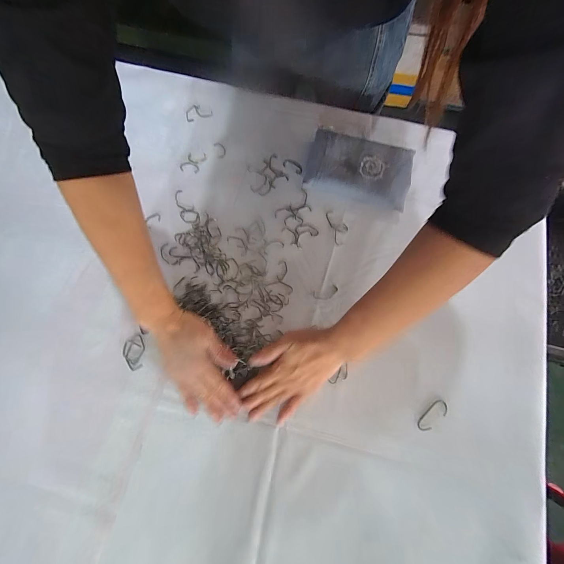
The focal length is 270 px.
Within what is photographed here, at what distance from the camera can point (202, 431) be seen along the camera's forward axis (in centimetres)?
35.6

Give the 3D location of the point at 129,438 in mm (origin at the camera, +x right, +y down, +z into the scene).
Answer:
(-202, 207, 352)

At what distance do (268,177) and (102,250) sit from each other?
0.892ft

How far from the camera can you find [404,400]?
0.367 meters

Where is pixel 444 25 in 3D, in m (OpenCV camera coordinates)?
(0.174, -0.274, 0.284)

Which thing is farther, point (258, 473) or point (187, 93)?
point (187, 93)

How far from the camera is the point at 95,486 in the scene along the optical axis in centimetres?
33.7

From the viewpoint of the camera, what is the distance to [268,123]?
1.545 ft

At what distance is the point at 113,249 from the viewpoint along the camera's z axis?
31.2cm

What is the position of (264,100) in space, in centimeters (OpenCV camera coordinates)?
(-3.2, -32.4, 47.5)

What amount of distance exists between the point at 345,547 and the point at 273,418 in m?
0.167

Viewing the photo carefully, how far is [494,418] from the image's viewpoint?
356 mm

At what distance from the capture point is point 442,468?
0.340 meters

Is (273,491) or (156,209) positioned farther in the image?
(156,209)

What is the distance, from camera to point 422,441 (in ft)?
1.152

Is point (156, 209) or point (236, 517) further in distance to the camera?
point (156, 209)

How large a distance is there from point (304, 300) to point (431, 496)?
0.956 ft

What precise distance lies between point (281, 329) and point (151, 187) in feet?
1.019

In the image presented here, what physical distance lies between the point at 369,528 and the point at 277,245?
389 mm

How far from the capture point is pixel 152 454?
1.143 feet

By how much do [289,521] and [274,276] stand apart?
317mm
